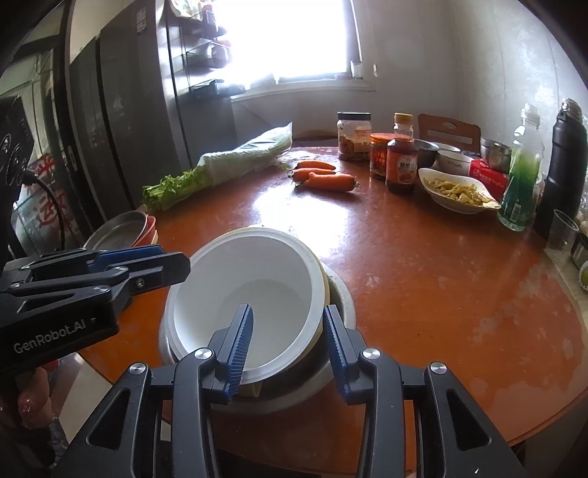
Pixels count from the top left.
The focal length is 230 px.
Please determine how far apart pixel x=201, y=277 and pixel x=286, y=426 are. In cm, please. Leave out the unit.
12.5

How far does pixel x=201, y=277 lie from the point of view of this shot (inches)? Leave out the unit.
6.1

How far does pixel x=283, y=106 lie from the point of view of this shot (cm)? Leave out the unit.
123.1

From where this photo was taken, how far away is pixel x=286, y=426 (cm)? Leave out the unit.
12.3

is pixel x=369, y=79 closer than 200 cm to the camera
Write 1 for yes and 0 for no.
1

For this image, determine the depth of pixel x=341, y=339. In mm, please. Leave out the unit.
88

